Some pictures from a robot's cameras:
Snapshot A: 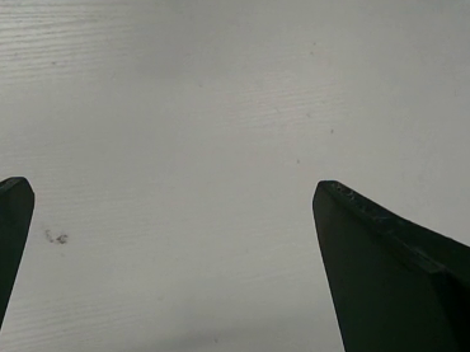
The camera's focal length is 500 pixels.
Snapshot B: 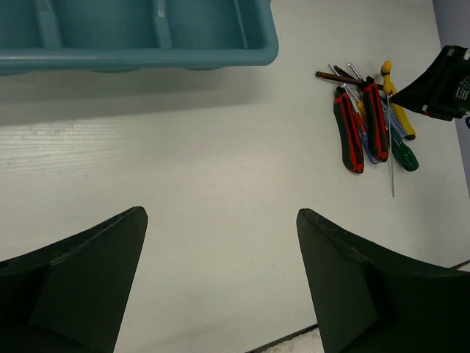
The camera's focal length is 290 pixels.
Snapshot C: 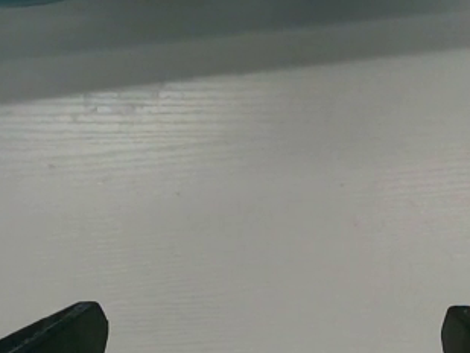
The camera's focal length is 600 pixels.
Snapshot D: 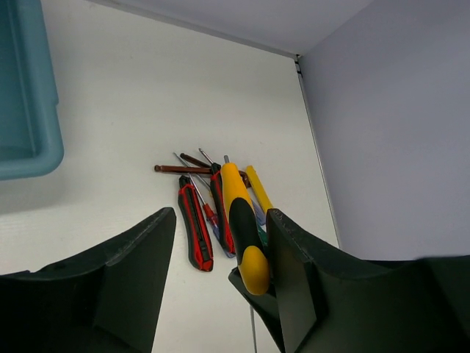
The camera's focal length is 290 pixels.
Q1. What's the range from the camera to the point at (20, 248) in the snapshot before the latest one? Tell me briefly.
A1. Roughly 0.365 meters.

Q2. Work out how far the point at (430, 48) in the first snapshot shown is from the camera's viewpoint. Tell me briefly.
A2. 0.448 meters from the camera.

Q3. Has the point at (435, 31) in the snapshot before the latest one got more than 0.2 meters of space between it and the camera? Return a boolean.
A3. True

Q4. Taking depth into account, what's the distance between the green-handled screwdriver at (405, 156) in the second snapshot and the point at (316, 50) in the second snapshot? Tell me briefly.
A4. Straight line: 0.266 meters.

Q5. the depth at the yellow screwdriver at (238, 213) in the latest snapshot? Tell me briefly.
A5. Its depth is about 0.143 meters.

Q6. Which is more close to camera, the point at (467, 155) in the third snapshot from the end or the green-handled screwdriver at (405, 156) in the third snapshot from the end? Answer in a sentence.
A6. The green-handled screwdriver at (405, 156) in the third snapshot from the end sits closer.

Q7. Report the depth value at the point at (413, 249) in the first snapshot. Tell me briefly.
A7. About 0.095 meters.

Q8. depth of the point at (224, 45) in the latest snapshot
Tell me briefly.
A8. Maybe 0.627 meters.

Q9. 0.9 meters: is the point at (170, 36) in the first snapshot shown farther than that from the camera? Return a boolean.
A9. False

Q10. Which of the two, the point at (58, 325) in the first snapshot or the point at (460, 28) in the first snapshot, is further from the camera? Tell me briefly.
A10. That's the point at (460, 28) in the first snapshot.

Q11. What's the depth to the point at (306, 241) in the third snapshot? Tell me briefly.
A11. 0.372 meters from the camera.

